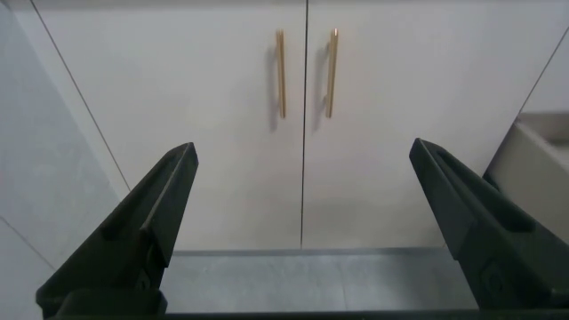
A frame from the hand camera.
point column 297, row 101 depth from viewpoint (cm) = 53.2
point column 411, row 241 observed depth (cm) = 81.9
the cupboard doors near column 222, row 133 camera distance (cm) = 57.5
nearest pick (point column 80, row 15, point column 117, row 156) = point column 80, row 15
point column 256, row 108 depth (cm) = 53.8
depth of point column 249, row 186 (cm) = 67.3
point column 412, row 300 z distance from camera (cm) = 83.6
